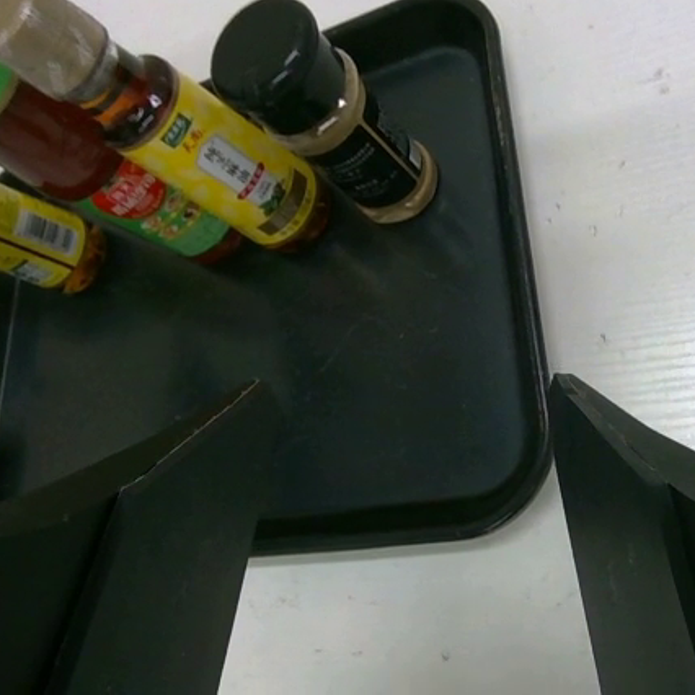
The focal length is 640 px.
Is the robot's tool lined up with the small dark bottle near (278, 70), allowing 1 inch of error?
no
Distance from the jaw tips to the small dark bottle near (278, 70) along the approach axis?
4 inches
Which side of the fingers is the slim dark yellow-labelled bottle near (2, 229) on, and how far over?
8 inches to the left
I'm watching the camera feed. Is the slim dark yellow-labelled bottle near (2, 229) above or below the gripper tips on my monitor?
above
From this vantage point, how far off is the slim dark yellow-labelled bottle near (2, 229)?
12 inches
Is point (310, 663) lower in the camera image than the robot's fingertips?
yes
